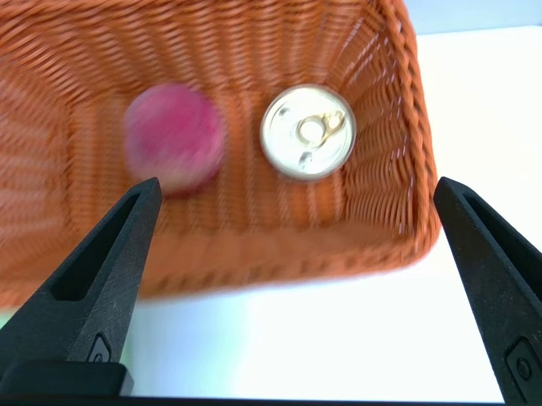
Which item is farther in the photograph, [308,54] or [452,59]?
[452,59]

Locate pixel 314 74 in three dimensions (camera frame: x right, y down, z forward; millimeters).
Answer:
(36, -109, 310)

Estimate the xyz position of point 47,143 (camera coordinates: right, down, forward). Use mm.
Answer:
(-176, -47, 283)

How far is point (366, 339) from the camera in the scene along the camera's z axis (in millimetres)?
287

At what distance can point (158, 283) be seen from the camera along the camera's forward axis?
20.4 centimetres

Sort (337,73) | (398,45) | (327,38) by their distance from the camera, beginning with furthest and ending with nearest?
(337,73) → (327,38) → (398,45)

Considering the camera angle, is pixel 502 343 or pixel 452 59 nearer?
pixel 502 343

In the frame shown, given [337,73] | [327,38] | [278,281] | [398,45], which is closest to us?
[278,281]

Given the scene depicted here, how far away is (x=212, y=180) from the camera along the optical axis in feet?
0.983

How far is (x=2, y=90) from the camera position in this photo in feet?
0.815

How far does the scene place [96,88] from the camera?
301 millimetres

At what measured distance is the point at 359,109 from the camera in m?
0.282

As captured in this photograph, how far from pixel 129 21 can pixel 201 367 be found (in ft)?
0.841

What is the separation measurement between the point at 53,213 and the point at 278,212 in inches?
6.88

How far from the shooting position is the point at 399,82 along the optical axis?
235 millimetres

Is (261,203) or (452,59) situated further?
(452,59)

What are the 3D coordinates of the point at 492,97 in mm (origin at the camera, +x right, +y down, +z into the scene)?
(198, -95, 330)

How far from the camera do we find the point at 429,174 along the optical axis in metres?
0.219

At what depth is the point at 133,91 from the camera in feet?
1.012

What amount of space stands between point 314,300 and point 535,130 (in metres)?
0.247

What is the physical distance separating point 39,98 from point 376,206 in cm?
26.5

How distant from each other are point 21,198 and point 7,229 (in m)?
0.026

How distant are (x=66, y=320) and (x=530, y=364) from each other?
90mm
